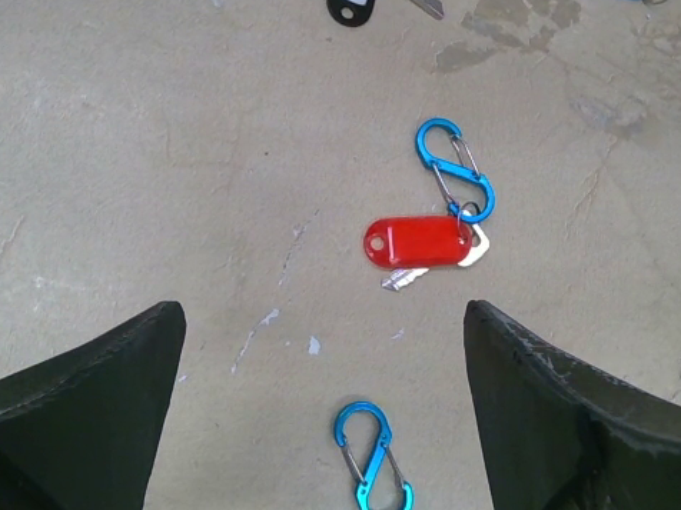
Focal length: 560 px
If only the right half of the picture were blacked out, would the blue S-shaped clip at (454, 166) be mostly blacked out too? Yes.
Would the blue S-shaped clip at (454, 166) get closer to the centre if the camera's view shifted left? No.
